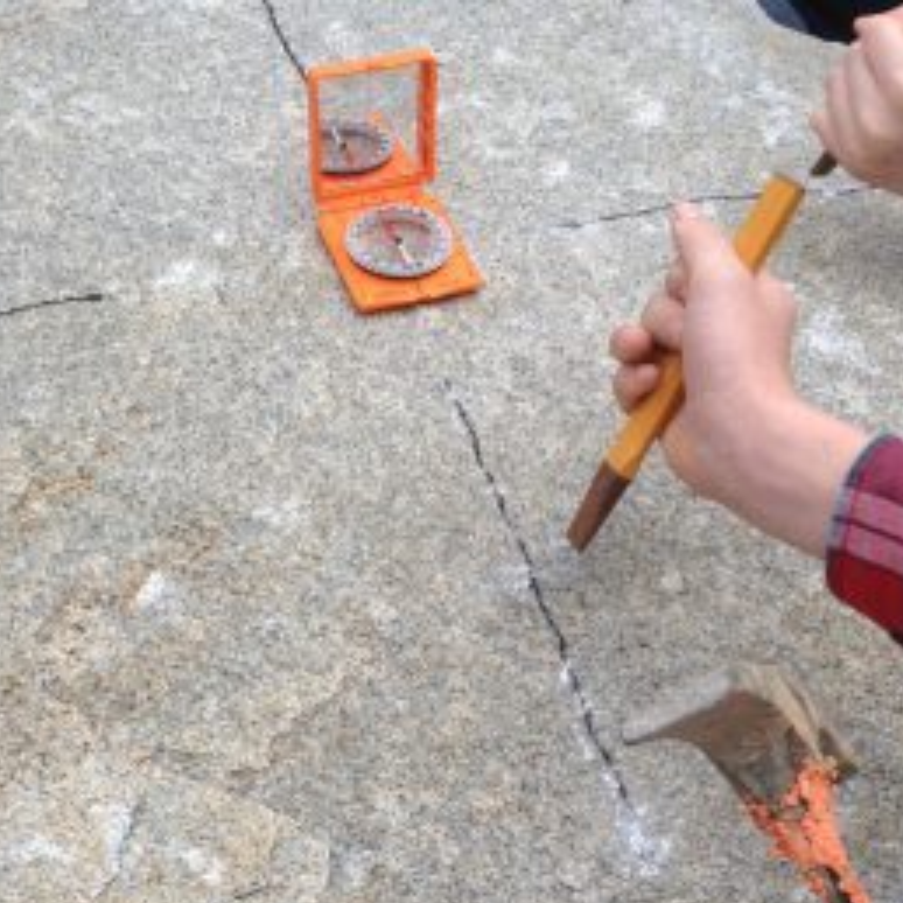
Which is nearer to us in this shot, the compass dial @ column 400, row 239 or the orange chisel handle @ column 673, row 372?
the orange chisel handle
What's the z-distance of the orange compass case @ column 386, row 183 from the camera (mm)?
about 1232 mm
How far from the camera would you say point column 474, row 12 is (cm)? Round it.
about 135 cm
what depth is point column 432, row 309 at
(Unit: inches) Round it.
about 47 in
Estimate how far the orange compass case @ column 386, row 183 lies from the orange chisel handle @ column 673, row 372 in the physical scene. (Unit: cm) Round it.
about 26 cm
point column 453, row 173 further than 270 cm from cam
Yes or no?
no
